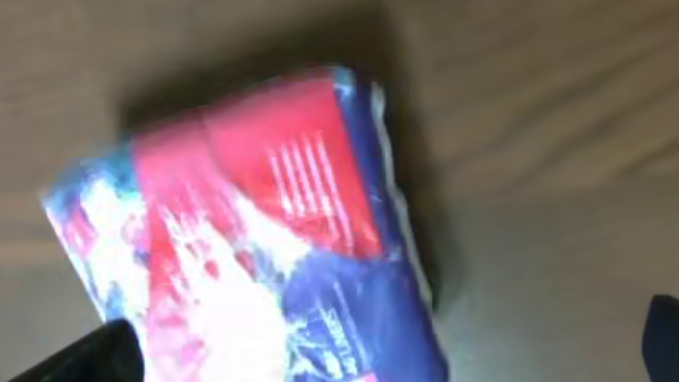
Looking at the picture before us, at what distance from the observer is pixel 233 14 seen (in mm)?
216

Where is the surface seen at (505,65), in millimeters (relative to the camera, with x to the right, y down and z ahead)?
(71, -54, 210)

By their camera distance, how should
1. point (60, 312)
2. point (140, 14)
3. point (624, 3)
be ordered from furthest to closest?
1. point (60, 312)
2. point (140, 14)
3. point (624, 3)

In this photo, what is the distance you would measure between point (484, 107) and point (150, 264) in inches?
5.76

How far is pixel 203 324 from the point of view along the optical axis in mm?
191

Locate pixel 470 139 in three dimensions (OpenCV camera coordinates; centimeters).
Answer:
(5.8, -2.3, 22.0)

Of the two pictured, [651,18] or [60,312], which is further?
[60,312]

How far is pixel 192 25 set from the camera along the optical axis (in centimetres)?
21.9

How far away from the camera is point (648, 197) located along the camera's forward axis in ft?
0.72

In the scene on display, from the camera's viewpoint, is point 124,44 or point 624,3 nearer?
point 624,3

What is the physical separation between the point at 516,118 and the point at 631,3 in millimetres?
66

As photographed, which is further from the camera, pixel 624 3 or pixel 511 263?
pixel 511 263

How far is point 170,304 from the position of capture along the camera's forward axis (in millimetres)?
190

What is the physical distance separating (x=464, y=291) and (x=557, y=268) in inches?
1.74

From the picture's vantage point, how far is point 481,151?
0.723 feet

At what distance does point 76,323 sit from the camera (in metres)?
0.26

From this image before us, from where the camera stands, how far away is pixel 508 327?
0.790 ft

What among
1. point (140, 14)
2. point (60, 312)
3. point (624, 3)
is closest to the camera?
point (624, 3)

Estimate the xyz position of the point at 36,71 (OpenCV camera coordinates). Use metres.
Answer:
(-0.132, -0.053, 0.230)

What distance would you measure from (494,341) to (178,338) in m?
0.14

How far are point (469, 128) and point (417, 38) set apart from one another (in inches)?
1.76

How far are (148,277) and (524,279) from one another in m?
0.16

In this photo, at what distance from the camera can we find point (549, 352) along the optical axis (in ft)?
0.80
